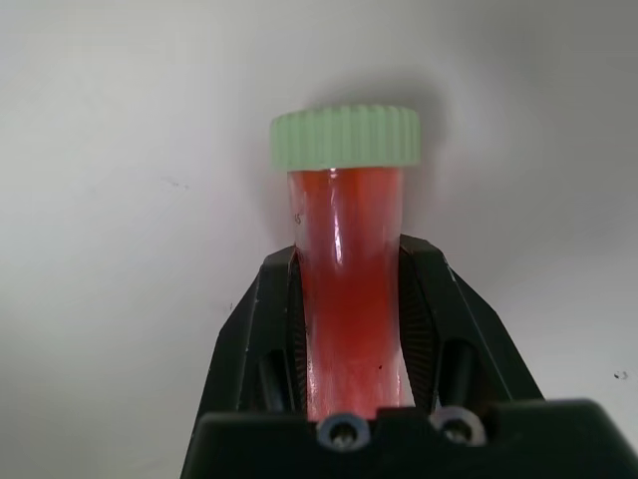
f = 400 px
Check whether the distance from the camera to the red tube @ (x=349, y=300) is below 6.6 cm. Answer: no
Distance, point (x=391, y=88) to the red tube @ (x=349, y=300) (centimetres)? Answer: 5 cm
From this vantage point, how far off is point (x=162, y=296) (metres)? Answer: 0.11 m
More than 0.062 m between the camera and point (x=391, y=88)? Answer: yes
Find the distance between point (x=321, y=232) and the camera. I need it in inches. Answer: 3 in
